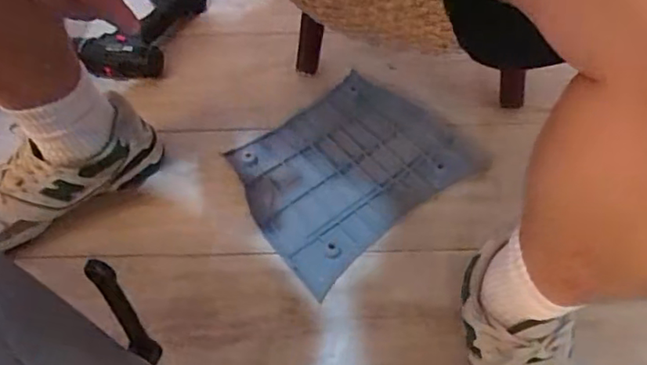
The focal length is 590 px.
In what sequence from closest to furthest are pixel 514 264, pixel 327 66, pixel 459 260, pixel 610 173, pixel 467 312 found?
pixel 610 173, pixel 514 264, pixel 467 312, pixel 459 260, pixel 327 66

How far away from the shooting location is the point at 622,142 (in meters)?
0.291

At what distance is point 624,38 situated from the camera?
0.852 ft

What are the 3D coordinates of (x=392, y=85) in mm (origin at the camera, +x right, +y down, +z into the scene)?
(102, -142, 868)

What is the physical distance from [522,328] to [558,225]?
0.588 ft

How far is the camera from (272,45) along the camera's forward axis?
3.121ft

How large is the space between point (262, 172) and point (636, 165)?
56.7 cm

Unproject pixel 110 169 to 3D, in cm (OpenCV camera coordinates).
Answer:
(-26.6, -1.6, 75.5)

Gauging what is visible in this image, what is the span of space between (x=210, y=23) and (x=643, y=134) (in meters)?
0.843

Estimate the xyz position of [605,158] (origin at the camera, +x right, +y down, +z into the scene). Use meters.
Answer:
(0.151, -0.013, 0.312)

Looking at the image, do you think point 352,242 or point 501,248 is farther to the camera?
point 352,242

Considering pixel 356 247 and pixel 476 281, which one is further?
pixel 356 247

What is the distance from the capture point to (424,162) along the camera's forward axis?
2.583 ft

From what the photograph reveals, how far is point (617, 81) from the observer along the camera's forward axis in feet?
0.896

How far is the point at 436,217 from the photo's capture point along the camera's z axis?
74.7 centimetres

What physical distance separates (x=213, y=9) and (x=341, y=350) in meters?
0.624

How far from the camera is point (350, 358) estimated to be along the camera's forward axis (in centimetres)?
67.2

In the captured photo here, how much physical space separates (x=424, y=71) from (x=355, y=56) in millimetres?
106

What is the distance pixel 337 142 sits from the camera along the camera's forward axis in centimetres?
81.9

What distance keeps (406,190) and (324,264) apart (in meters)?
0.147

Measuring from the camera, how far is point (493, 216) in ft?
2.366

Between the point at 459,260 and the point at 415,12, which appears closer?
the point at 415,12

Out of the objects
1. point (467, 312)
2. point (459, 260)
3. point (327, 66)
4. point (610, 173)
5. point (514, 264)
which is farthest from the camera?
point (327, 66)
